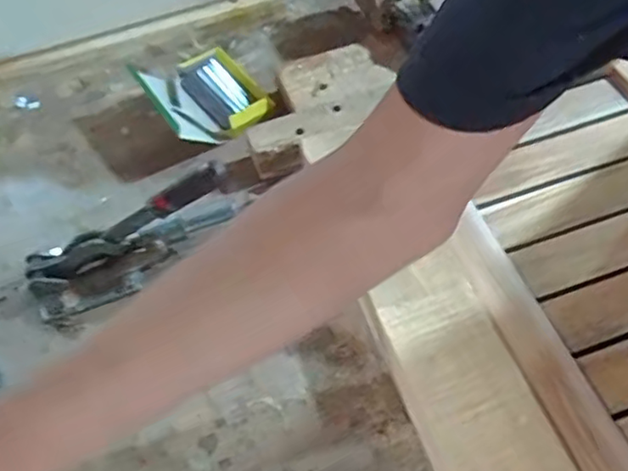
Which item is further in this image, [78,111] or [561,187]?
[78,111]

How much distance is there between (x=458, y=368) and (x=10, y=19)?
2.624ft

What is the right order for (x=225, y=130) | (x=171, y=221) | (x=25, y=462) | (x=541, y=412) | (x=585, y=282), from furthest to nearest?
(x=225, y=130) → (x=171, y=221) → (x=585, y=282) → (x=541, y=412) → (x=25, y=462)

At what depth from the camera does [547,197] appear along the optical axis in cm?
56.6

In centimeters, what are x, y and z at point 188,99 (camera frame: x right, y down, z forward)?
(-13.4, -14.6, 67.7)

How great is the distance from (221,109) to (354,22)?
22.2 centimetres

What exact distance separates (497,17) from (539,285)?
308mm

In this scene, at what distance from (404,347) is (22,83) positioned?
0.52 meters

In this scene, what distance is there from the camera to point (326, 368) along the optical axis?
51.1 centimetres

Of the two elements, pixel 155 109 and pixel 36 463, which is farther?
pixel 155 109

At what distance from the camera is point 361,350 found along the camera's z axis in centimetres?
51.8

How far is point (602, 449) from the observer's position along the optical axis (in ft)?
1.43

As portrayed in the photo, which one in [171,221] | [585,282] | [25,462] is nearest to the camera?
[25,462]

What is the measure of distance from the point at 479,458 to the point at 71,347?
35.1 centimetres

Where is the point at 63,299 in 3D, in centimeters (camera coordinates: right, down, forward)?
(-22.3, 5.7, 56.0)

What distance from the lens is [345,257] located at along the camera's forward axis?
0.32 meters

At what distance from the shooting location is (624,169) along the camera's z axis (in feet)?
1.90

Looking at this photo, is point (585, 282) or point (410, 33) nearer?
point (585, 282)

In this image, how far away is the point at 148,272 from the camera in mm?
575

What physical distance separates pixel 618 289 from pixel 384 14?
36.4 cm

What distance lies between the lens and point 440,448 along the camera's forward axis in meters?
0.42

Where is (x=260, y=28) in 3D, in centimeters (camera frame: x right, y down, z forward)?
(-6.6, -25.2, 76.8)

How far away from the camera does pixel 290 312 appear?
33.9 cm
